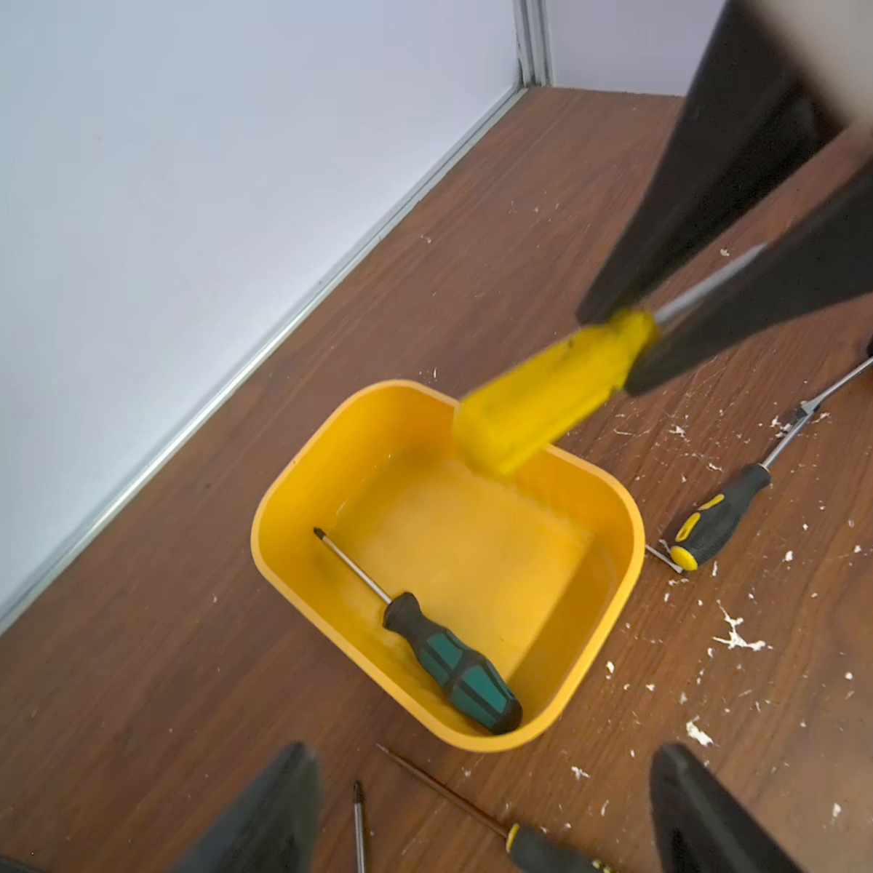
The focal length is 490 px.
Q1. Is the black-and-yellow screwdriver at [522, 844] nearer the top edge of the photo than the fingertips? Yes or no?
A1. no

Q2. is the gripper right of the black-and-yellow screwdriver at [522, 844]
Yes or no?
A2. no

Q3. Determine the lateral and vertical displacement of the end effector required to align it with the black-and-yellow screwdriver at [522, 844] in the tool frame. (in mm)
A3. 24 millimetres to the right, 188 millimetres down

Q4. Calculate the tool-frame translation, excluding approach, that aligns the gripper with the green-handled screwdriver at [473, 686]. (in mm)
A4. 2 millimetres to the left, 143 millimetres down

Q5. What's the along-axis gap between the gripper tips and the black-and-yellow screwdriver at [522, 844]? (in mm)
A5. 82 millimetres

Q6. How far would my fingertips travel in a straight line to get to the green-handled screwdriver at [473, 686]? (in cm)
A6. 19.8 centimetres

